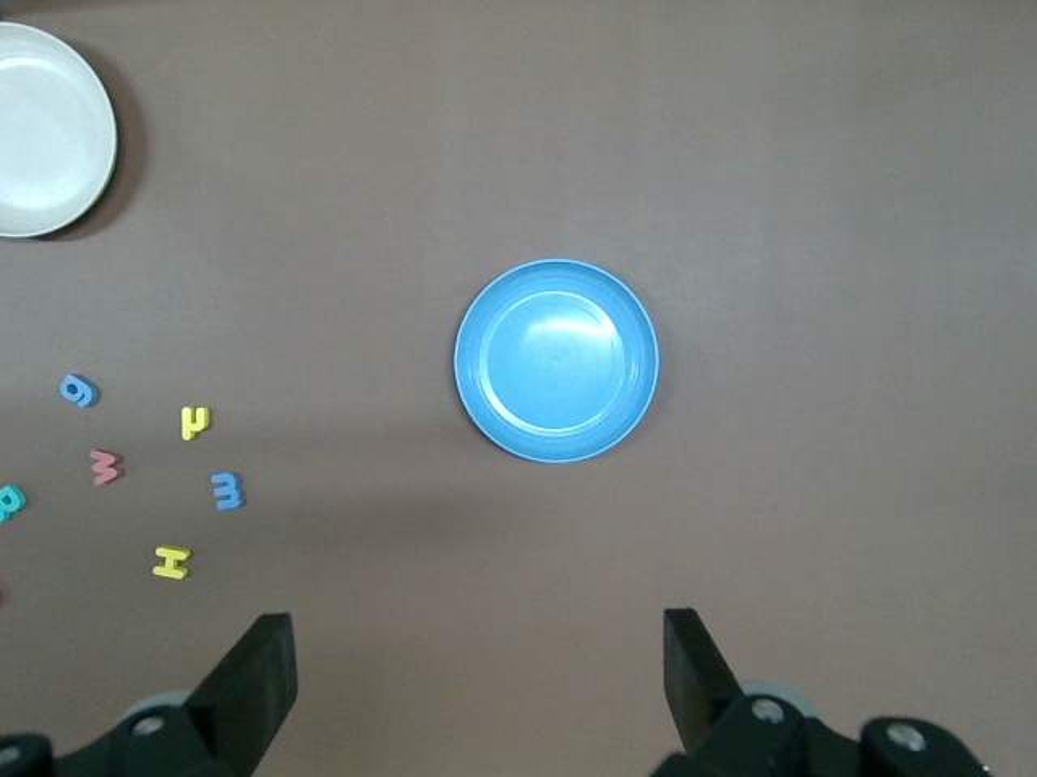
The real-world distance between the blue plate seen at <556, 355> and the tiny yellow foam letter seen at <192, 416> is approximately 373mm.
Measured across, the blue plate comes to 196mm.
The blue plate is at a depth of 623mm.
